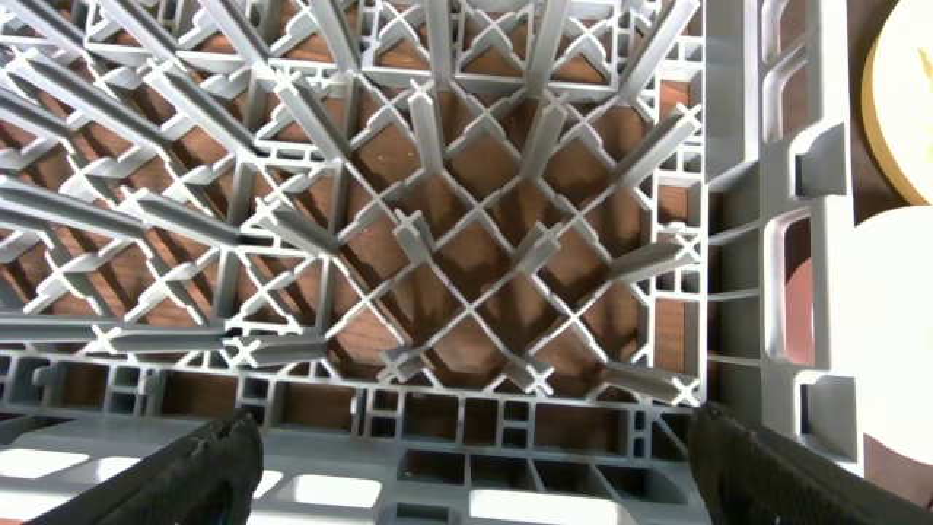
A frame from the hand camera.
> How long is a straight line from the fingertips to the grey plastic grid rack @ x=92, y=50? In inches, please. Round it.
13
